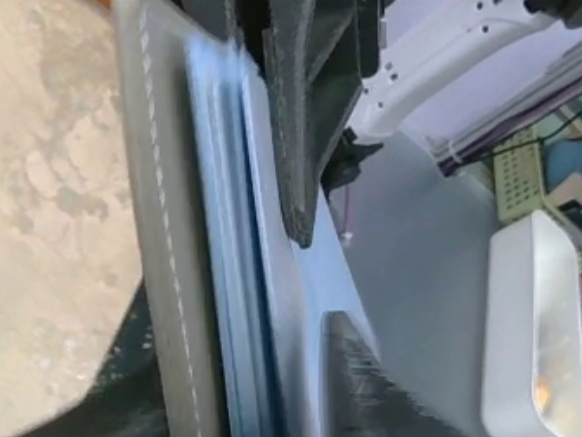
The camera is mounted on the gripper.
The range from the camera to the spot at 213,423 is 93 mm.
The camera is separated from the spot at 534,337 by 786 mm.
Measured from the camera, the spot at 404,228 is 861 mm away.
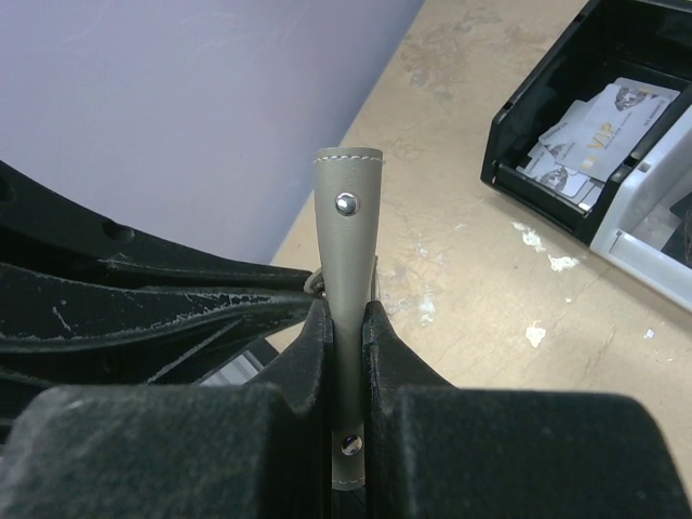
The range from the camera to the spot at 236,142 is 516 mm.
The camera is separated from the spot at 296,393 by 73 mm.
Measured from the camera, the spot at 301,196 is 610 mm away.
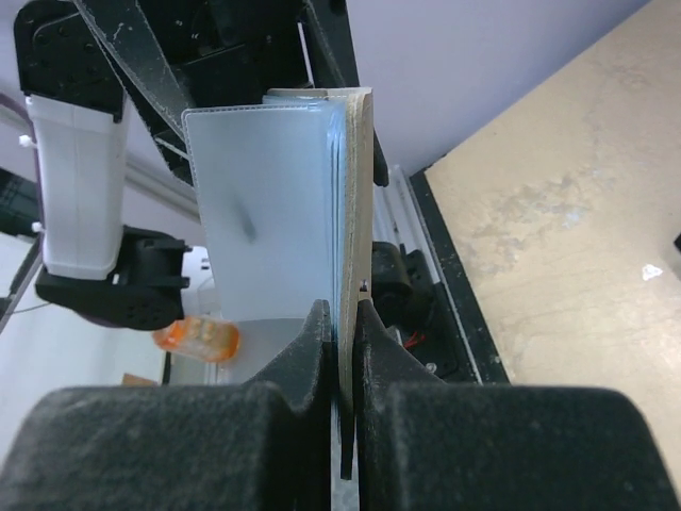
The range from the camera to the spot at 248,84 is 205 mm.
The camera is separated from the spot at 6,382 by 2125 mm.
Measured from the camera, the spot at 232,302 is 188 mm away.
